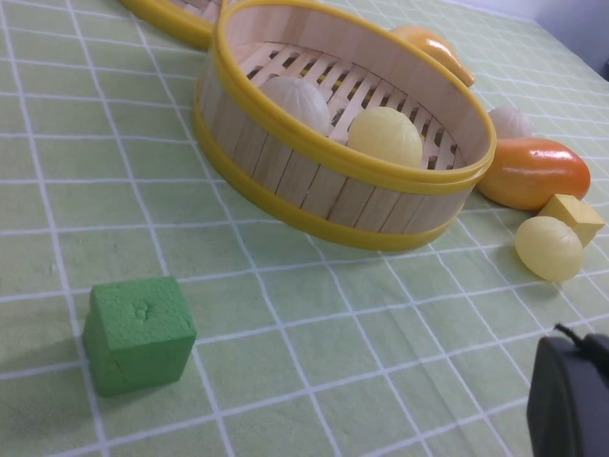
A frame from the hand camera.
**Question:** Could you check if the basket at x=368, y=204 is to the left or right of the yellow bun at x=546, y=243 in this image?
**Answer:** left

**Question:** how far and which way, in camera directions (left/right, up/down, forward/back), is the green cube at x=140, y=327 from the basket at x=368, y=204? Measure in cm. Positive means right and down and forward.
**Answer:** [-9.5, +5.6, -12.1]

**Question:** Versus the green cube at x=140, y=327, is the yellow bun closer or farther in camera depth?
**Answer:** farther

